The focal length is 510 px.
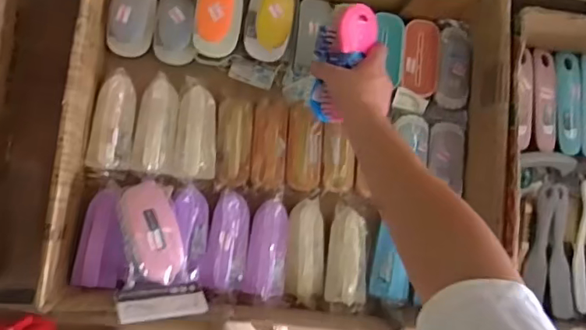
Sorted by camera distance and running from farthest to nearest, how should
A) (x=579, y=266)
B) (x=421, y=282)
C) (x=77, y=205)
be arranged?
(x=579, y=266) > (x=77, y=205) > (x=421, y=282)

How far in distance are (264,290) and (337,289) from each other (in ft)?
0.340

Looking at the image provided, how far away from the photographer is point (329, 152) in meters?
0.771

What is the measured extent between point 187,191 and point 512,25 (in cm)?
51.1

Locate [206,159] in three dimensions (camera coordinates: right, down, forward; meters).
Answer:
(-0.125, -0.007, 0.737)

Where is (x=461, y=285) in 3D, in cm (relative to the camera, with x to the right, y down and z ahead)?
(13.1, 9.3, 39.9)

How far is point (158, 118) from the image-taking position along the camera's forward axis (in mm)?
720

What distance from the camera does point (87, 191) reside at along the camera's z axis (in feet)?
2.471

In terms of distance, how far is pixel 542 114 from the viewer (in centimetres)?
81.7

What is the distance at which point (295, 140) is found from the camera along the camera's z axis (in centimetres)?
77.3

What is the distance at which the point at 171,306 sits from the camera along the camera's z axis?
0.630 metres

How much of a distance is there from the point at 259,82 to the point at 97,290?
15.11 inches

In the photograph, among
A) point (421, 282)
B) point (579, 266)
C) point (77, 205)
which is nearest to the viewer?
point (421, 282)

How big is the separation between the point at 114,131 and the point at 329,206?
320 millimetres

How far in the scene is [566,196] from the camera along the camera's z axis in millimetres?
794

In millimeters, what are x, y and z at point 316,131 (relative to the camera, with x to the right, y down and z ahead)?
(35, -50, 766)

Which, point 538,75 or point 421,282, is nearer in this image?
point 421,282

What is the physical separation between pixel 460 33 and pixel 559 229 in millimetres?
342

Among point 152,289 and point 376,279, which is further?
point 376,279

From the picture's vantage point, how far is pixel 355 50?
0.664 m

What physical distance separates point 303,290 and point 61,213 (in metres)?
0.339

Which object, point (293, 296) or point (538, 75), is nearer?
point (293, 296)

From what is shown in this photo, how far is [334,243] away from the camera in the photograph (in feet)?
2.470
